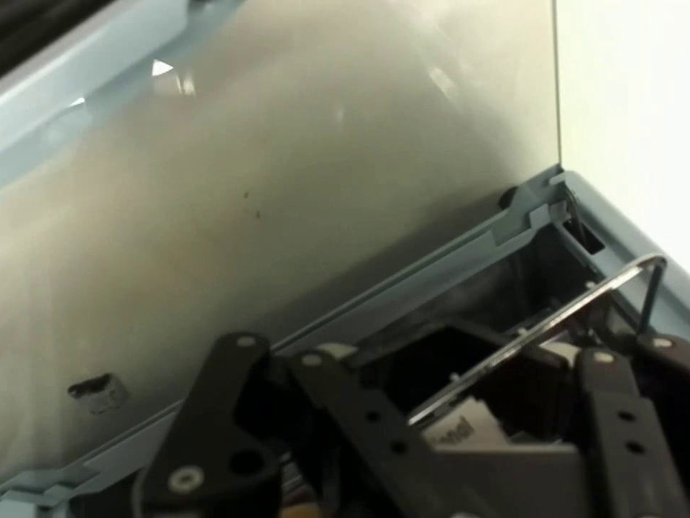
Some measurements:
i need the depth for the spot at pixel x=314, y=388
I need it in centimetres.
roughly 11.1 centimetres
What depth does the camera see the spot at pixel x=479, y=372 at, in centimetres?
roughly 12.5 centimetres
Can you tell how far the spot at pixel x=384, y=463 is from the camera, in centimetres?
roughly 9.1 centimetres
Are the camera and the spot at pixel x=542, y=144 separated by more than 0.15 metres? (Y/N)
Y
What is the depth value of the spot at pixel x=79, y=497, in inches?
roughly 9.0 inches
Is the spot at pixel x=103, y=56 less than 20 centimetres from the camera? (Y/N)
Y
